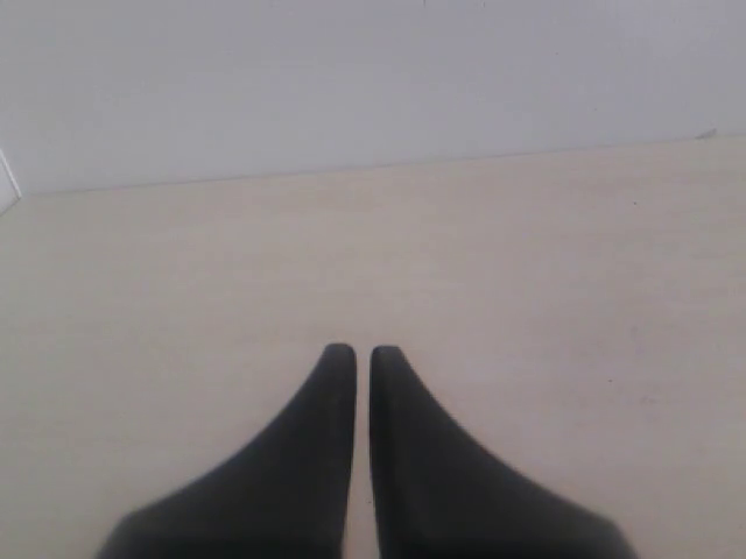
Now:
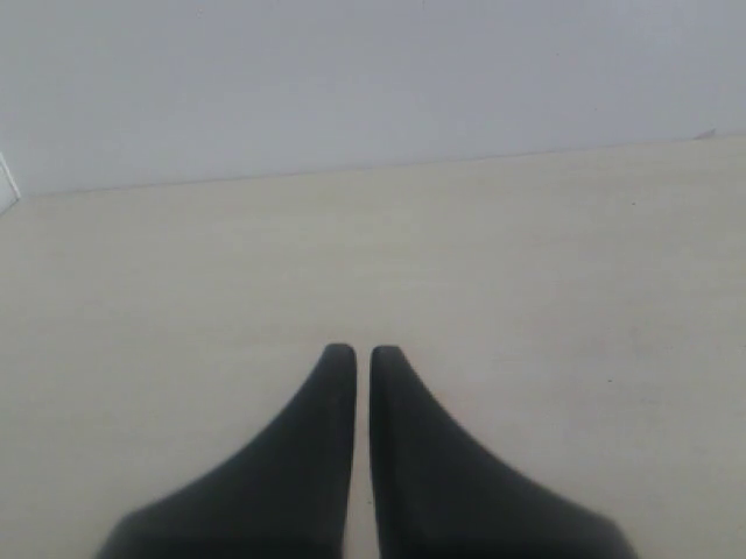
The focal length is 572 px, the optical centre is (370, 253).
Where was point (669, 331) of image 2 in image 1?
[669, 332]
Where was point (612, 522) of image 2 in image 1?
[611, 523]
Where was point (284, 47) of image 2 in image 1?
[285, 46]
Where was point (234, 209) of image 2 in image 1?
[234, 208]
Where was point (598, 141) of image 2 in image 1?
[599, 141]
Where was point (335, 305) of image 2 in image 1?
[334, 305]
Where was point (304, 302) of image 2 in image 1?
[304, 302]
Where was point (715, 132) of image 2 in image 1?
[715, 132]
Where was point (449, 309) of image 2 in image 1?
[448, 309]
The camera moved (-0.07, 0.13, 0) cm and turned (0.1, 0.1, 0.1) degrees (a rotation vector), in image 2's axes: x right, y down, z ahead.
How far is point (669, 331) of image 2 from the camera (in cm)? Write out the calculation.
In image 1: (669, 332)
Lens distortion: small
Corrected for the turn = (669, 332) rotated by (-0.1, -0.1, -0.1) degrees = (668, 332)
Shift in x = 668 - 669 = -1 px, too small to triangulate
Estimated depth: about 39.2 cm
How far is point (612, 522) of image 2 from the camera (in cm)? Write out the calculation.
In image 1: (611, 523)
Lens distortion: small
Corrected for the turn = (611, 523) rotated by (-0.1, -0.1, -0.1) degrees = (610, 524)
Shift in x = 610 - 612 = -2 px, too small to triangulate
Estimated depth: about 28.1 cm
